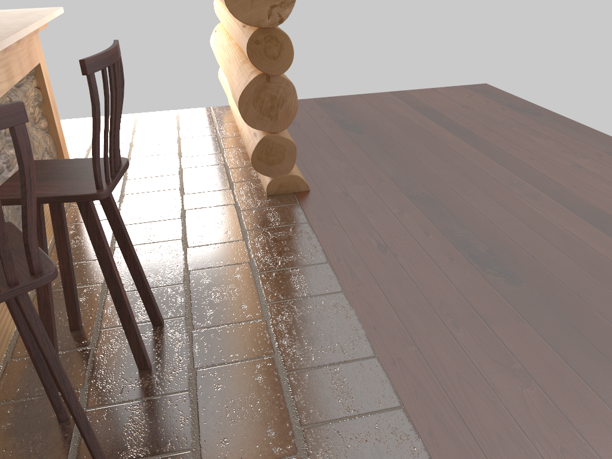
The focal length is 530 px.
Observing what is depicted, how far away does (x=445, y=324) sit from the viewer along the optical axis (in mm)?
2534

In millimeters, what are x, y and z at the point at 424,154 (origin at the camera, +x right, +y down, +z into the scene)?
(1016, -646, 4563)

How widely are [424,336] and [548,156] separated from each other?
8.85ft

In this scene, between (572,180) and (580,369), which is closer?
(580,369)

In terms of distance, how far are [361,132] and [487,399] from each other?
3442 millimetres

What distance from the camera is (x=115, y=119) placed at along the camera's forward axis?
1975 mm

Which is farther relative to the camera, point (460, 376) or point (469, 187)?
point (469, 187)

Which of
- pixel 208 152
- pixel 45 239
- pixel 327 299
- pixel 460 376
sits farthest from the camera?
pixel 208 152

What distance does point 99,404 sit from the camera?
2.15m

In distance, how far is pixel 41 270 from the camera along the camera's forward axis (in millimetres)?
1443

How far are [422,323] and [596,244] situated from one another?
4.49 feet

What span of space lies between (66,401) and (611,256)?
113 inches

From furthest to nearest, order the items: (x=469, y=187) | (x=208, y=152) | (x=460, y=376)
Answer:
(x=208, y=152), (x=469, y=187), (x=460, y=376)

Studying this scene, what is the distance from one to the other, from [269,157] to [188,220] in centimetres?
73

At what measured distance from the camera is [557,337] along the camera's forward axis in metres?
2.43

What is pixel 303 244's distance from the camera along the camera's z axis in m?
3.25

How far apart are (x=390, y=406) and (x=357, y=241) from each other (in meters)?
1.32

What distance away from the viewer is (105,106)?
6.05ft

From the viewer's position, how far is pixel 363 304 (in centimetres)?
269

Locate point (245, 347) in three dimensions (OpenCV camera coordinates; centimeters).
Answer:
(-28, 54, 243)

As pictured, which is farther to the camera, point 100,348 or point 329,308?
point 329,308

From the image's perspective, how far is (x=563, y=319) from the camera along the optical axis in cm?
254

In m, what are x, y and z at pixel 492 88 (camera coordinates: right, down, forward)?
(2.29, -1.73, 6.50)
